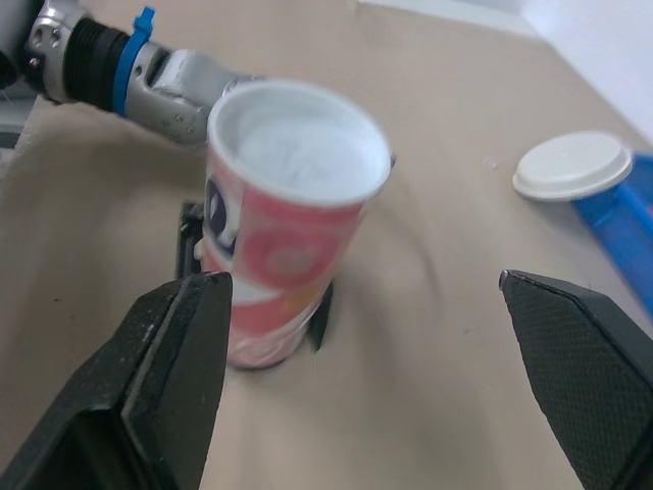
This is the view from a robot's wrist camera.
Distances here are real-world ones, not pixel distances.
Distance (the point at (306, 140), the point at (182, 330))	102mm
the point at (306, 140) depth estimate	152mm
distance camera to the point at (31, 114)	296mm
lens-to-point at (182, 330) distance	66mm
